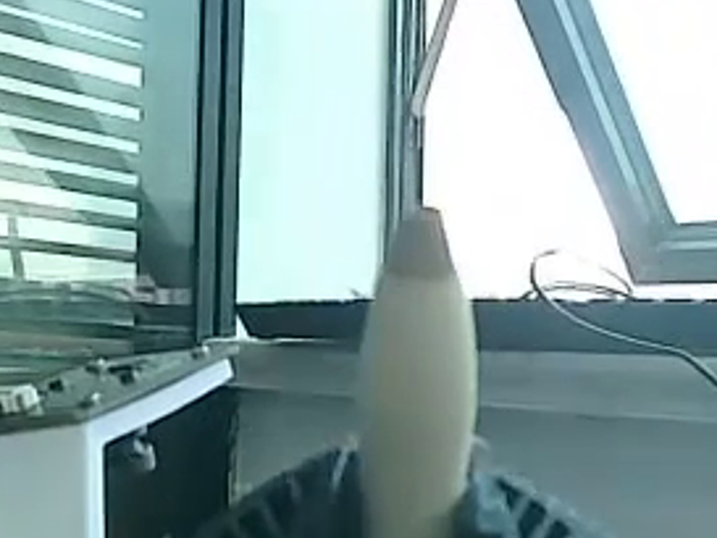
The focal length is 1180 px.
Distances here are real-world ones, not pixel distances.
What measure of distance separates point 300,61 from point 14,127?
0.211 meters

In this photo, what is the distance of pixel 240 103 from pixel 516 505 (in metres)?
0.762

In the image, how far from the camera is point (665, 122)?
1.135 meters

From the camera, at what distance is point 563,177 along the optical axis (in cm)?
105.0

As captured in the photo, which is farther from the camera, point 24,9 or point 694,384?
point 24,9

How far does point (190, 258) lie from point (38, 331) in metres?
0.116

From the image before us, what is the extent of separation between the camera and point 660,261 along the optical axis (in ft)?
3.701

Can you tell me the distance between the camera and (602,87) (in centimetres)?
108.3

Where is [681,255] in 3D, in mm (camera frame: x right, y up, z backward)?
(319, 13, -1144)

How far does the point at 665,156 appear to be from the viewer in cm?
116.3

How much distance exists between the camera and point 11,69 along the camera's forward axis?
2.627ft

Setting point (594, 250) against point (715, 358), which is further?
point (594, 250)

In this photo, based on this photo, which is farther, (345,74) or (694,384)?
(345,74)

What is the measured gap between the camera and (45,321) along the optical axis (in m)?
0.797

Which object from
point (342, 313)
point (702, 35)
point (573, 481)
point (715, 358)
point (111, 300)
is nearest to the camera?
point (715, 358)

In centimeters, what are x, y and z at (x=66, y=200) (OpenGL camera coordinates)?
(-19.3, 4.6, -81.4)

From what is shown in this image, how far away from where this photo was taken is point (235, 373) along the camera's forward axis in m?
0.837

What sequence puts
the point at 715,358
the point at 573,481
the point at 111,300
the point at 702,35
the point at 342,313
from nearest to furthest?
the point at 715,358
the point at 573,481
the point at 342,313
the point at 111,300
the point at 702,35

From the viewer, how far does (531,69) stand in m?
1.039

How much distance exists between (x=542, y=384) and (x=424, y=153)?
383 mm

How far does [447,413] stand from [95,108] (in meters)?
0.744

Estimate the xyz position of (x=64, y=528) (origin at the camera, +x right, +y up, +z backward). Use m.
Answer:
(-0.050, -0.044, -0.209)

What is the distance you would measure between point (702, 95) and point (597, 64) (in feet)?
0.344
